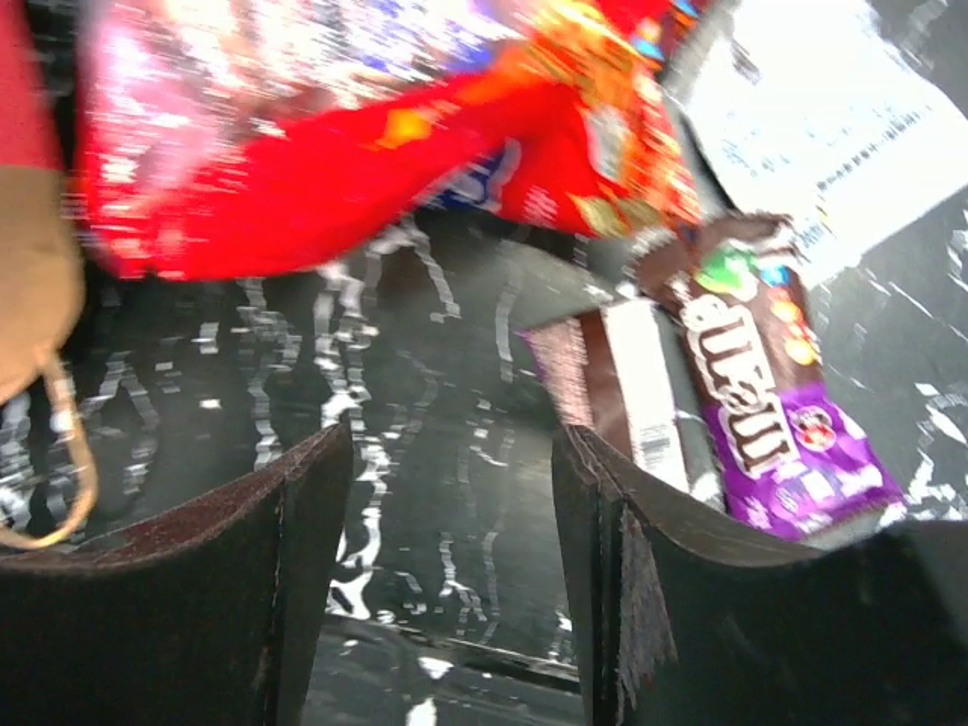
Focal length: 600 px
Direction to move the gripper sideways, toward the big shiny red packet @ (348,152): left.
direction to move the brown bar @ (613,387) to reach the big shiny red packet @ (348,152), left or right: left
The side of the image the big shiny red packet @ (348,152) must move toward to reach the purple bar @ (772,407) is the right.
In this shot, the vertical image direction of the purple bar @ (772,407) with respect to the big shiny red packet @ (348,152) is down.
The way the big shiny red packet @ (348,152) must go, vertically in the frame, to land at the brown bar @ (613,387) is down.
